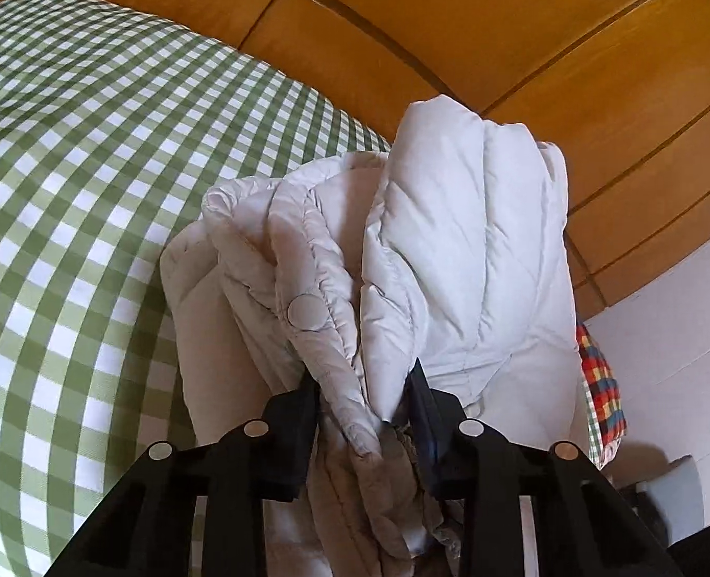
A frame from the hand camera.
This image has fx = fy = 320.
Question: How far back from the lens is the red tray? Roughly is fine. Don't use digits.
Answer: Not in view

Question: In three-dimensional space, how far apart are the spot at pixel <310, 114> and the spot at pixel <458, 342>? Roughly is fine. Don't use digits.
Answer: Thirty-four centimetres

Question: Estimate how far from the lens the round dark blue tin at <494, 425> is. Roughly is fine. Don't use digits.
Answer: Round dark blue tin not visible

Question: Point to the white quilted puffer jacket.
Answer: <468, 233>

